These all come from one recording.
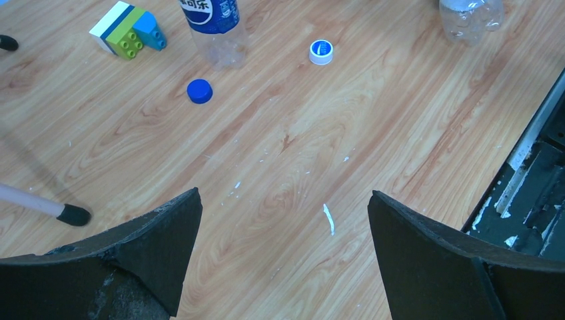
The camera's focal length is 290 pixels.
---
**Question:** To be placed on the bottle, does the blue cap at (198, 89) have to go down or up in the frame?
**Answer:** Up.

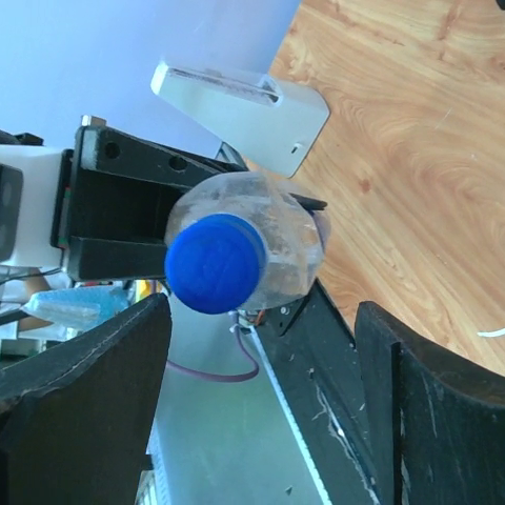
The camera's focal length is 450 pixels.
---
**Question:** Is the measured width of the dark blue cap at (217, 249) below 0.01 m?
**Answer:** No.

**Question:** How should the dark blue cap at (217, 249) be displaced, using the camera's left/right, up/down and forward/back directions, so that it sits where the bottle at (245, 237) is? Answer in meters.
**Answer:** 0.009 m right, 0.004 m up, 0.000 m back.

